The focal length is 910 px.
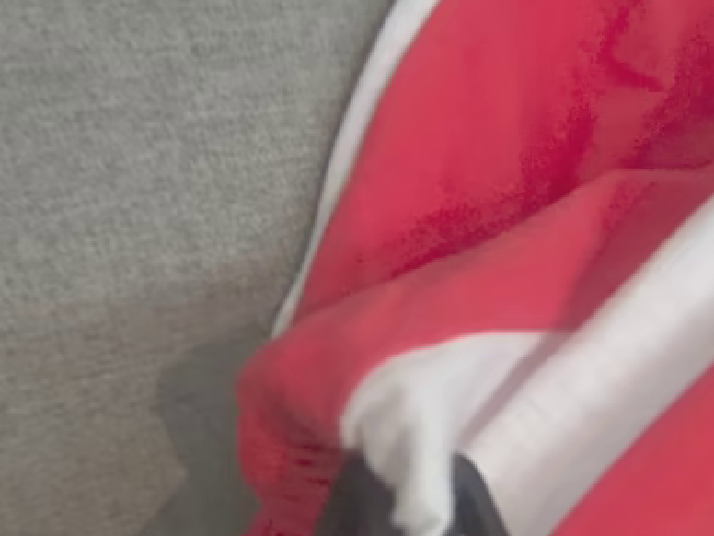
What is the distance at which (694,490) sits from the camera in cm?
11.0

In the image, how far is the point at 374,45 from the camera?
0.171 meters

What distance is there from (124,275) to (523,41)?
0.279ft

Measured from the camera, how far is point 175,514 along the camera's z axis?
0.139 m

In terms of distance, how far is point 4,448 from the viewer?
129 mm

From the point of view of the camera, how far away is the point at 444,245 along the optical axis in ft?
0.521

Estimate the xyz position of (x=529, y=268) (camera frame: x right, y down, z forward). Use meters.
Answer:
(0.024, 0.000, 0.128)

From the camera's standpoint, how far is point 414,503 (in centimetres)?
8.8

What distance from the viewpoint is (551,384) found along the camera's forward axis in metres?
0.111

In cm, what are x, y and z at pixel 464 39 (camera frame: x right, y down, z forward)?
(2.0, -4.1, 17.0)

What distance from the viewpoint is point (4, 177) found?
0.447ft

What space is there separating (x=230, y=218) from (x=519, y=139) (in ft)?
0.180

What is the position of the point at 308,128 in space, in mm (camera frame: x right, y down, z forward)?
(-8, -24, 162)

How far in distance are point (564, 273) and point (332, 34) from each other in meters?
0.067

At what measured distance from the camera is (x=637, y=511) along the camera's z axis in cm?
10.8

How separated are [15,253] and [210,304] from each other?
0.029 meters
